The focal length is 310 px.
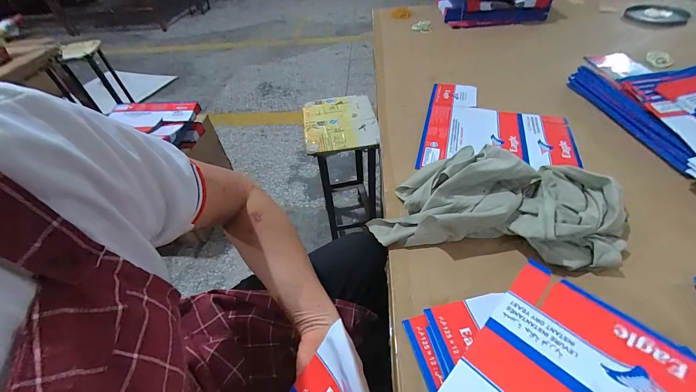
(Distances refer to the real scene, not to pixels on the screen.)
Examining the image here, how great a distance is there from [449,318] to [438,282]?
5.8 centimetres

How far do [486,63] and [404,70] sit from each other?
315 millimetres

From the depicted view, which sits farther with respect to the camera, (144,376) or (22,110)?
(144,376)

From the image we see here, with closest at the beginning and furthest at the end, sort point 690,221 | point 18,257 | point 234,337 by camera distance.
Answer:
point 18,257
point 234,337
point 690,221

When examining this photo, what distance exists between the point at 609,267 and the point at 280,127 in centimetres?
177.3

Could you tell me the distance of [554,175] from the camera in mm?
501

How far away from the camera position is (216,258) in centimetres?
131.5

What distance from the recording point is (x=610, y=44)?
1.099 metres

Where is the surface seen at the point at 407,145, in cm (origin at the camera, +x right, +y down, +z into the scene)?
(30.9, -25.9, 159.2)

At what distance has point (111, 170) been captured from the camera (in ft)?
0.635

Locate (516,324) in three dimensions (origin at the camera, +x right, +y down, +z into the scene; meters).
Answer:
(0.170, 0.129, 0.309)

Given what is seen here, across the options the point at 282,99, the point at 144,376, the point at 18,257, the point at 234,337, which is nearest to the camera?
the point at 18,257

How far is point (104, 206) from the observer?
189mm

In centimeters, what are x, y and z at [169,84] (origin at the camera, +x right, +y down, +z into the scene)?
(-136.9, -85.3, 236.0)

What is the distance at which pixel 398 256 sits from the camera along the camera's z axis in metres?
0.454

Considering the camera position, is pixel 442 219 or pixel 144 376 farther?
pixel 442 219

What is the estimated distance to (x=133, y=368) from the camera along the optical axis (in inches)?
7.33

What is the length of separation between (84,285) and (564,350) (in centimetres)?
38.5

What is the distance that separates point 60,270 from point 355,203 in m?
1.330

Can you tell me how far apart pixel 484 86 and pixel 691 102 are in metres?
0.763

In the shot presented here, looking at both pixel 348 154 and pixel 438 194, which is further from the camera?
pixel 348 154

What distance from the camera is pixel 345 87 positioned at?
229.0cm

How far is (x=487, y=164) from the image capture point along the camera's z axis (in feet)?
1.470
